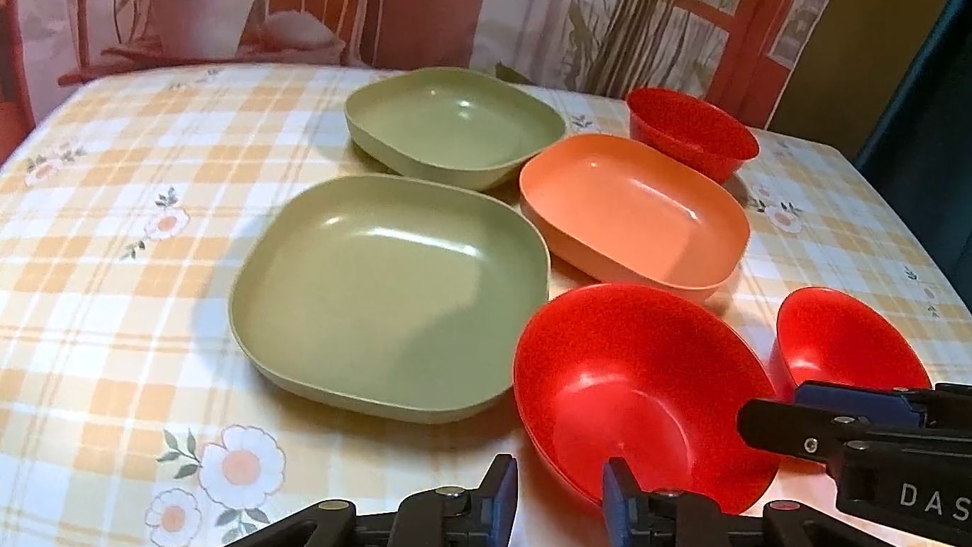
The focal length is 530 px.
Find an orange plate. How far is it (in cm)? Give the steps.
Position in the image: (612, 207)
Endpoints: (527, 163), (733, 270)
Span in the image = sqrt((733 - 527)^2 + (270 - 163)^2) = 232 px
True span ≈ 15.1 cm
Distance from the camera = focal length * true span / span in the image = 530 * 15.1 / 232 = 34.5 cm
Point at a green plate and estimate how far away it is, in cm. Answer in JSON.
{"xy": [388, 296], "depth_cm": 26.4}
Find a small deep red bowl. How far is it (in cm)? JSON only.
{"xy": [829, 338], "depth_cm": 30.1}
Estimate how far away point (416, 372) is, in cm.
24.0
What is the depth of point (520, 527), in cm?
20.9
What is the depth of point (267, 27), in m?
0.459
